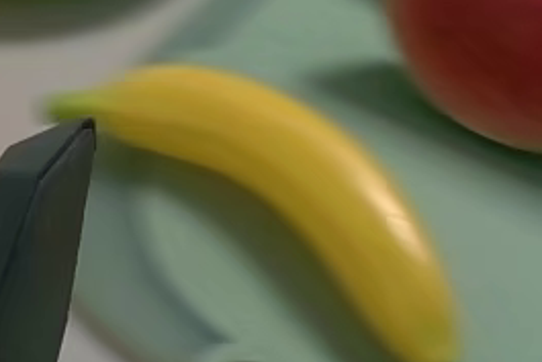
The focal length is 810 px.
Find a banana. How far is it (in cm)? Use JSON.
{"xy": [211, 119], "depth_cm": 27.2}
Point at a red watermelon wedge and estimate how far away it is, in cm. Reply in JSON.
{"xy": [534, 68], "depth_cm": 29.3}
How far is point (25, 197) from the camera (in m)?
0.098
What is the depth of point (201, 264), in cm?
26.4
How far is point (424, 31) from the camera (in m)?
0.310
